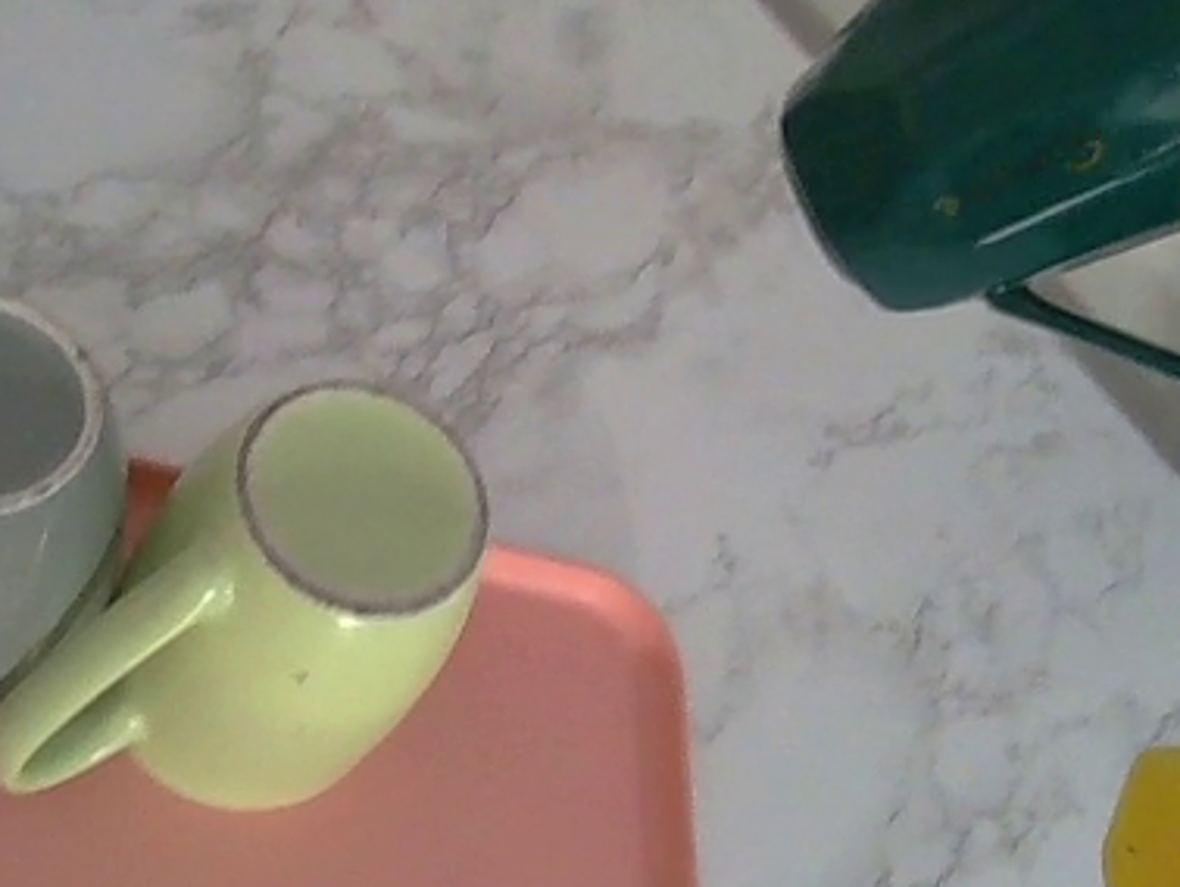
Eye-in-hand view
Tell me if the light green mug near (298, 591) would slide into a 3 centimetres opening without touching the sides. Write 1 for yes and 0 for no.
0

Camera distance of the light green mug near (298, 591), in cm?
Close to 24.4 centimetres.

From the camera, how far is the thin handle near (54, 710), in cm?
Roughly 25.8 centimetres from the viewpoint.

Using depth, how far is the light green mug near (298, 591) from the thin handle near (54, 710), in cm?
roughly 6.2 centimetres

